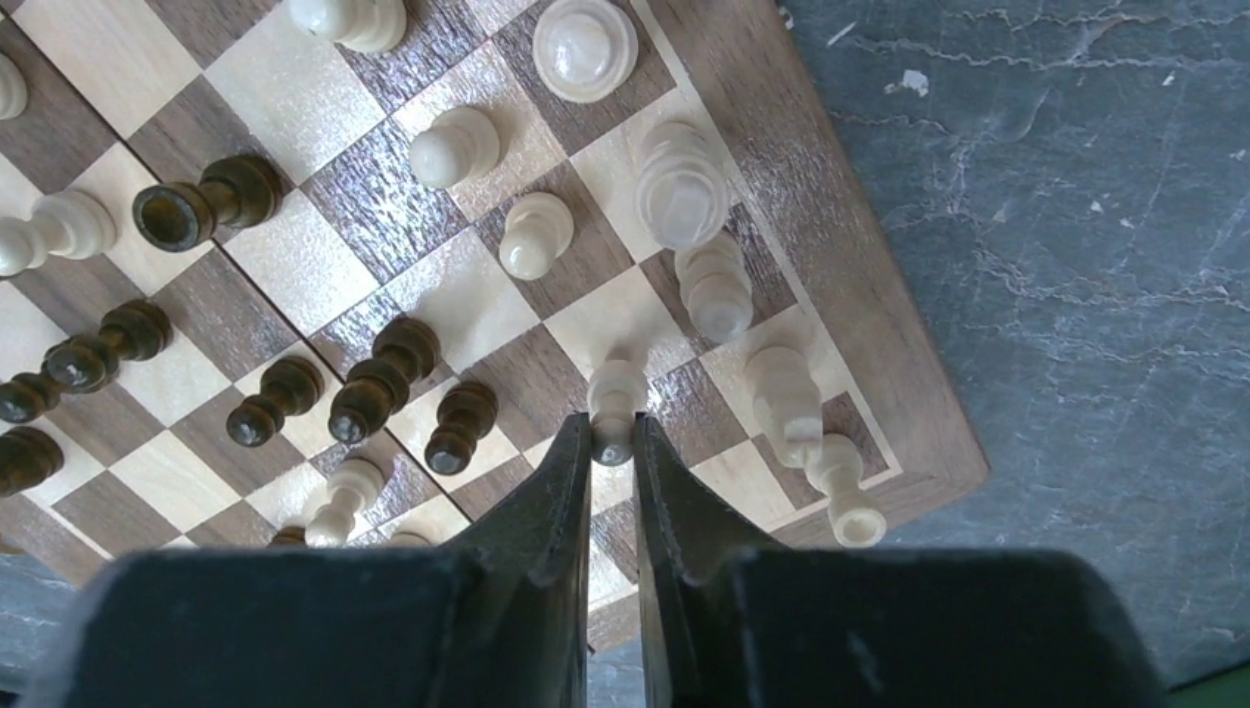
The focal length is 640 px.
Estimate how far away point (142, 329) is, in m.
0.17
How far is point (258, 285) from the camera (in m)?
0.17
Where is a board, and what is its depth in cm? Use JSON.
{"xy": [176, 84], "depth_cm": 14.5}
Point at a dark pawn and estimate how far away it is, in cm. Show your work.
Location: (470, 404)
Edges: (438, 421), (483, 436)
Span in pixels = √((483 − 438)² + (436 − 421)²) = 47 px
Actual span ≈ 1.2 cm
Distance from the camera = focal length × actual span ÷ span in pixels = 640 × 1.2 ÷ 47 = 16.3 cm
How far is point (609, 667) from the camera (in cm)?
26.5
